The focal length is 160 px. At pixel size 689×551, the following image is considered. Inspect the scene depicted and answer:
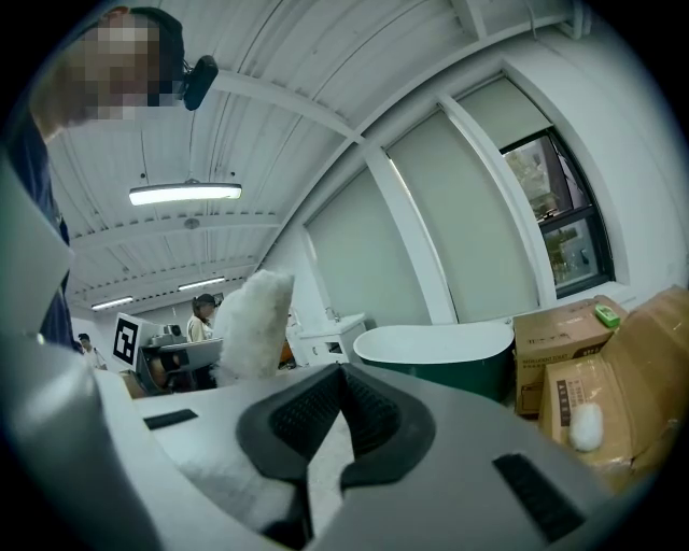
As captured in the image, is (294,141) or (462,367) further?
(294,141)

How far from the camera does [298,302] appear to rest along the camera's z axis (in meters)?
2.983

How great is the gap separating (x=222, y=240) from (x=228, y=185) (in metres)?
1.721

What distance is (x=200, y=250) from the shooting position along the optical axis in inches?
97.47

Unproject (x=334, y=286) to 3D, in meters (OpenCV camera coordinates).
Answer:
(-0.172, 0.116, 2.417)

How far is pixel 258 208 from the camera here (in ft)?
7.354

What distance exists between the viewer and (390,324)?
1876 mm

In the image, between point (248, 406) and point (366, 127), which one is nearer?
point (248, 406)

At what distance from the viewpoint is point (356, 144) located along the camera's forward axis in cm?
154.2

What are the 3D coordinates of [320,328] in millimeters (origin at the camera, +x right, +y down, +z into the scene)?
(-409, 798, 2539)

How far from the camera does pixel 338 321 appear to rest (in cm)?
225.4

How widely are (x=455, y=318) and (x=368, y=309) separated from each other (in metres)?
1.027

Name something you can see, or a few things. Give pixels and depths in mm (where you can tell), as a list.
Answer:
- boxes [604, 398]
- bathtub [440, 350]: 1283 mm

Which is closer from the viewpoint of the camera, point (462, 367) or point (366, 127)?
point (462, 367)

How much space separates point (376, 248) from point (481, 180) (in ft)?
4.086

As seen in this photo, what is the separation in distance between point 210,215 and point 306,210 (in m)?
1.420

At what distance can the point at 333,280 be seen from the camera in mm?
2413

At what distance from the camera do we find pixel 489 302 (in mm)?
1163
